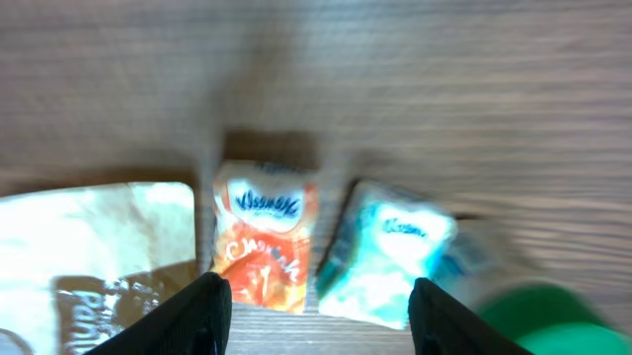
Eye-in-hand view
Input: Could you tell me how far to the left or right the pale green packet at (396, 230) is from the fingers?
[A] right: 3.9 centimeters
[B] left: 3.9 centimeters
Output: A
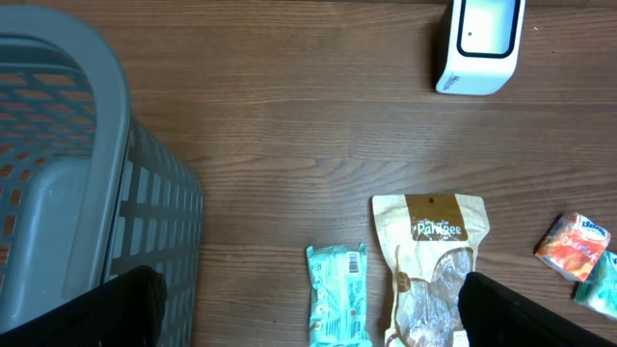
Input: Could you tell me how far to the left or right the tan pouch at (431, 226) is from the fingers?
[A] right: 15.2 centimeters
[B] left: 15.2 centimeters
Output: A
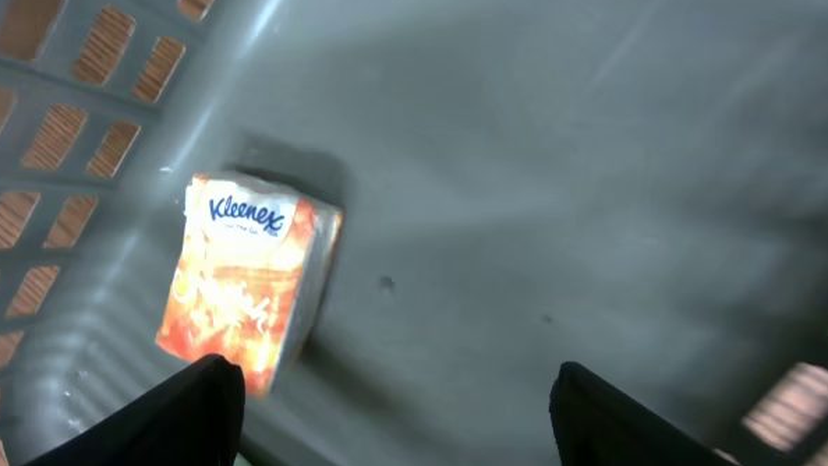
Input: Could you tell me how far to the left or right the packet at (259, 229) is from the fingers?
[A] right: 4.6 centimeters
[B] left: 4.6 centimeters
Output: B
